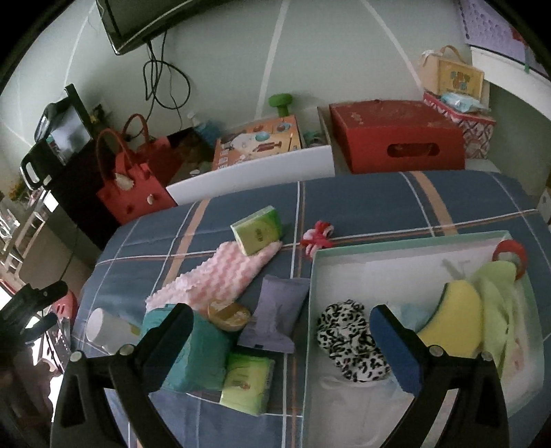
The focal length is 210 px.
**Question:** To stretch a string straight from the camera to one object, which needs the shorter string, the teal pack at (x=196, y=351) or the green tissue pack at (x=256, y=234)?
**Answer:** the teal pack

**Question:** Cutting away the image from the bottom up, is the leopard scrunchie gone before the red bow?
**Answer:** yes

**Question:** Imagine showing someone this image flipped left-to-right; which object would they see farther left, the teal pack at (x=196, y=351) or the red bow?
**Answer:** the red bow

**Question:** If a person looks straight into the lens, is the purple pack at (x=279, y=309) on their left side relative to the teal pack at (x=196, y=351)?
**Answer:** yes

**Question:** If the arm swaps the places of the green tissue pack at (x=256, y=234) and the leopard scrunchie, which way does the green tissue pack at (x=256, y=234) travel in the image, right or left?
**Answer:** right

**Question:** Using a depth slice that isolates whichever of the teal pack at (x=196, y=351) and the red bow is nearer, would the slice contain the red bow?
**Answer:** no

